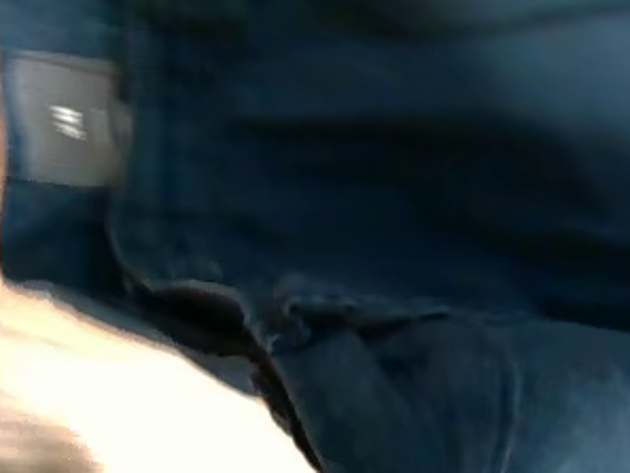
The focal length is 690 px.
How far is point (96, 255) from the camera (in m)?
0.230
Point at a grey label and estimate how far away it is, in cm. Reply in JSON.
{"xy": [62, 85], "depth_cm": 22.0}
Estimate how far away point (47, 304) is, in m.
0.235
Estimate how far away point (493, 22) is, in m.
0.263
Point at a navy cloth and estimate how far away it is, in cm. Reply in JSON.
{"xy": [590, 202], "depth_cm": 29.6}
